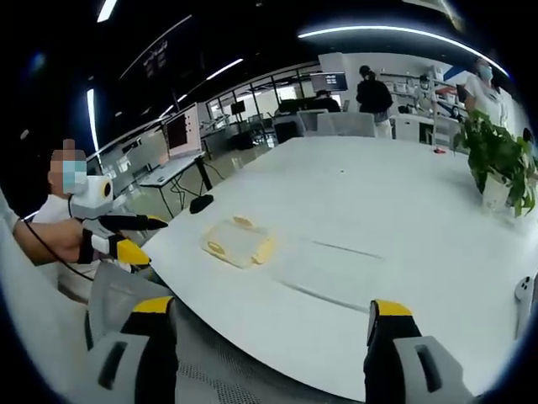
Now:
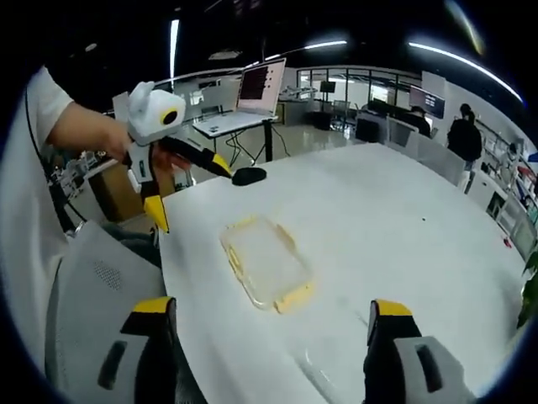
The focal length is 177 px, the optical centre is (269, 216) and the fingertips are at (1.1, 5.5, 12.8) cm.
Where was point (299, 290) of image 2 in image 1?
[264, 243]
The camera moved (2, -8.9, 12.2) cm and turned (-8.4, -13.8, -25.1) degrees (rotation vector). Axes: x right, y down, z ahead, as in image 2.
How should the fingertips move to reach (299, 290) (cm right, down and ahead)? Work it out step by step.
Same point in image 1: (264, 243)
Lens distortion: too large to triangulate
Estimated depth ≈ 24.6 cm
Right of the camera ≈ 4.4 cm
Down from the camera ≈ 11.1 cm
Offset = (right, down, depth) - fingertips = (4.4, 11.1, 24.6) - (1.1, 5.5, 12.8) = (3.3, 5.6, 11.8) cm
If I closed now, would that point be between the fingertips? no
